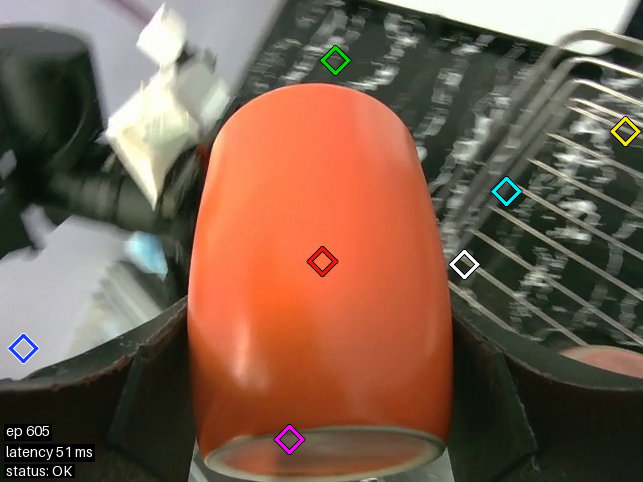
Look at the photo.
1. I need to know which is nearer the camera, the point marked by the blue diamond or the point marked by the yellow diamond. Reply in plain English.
Of the point marked by the blue diamond and the point marked by the yellow diamond, the camera is closer to the point marked by the yellow diamond.
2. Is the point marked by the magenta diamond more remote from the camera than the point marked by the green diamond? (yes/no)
no
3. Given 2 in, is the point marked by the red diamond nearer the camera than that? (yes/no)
no
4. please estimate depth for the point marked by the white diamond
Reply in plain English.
The camera sees the point marked by the white diamond at a depth of 16.9 in.
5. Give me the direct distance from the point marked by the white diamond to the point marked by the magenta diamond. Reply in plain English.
Measured point to point, the point marked by the white diamond and the point marked by the magenta diamond are 15.1 in apart.
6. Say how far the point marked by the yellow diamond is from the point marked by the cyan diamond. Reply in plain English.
The actual distance between the point marked by the yellow diamond and the point marked by the cyan diamond is close to 4.6 in.
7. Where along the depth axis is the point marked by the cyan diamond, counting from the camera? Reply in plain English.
The distance between the lens and the point marked by the cyan diamond is 16.5 in.
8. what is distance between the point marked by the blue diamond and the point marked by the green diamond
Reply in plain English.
The distance separating the point marked by the blue diamond and the point marked by the green diamond is roughly 28.0 in.
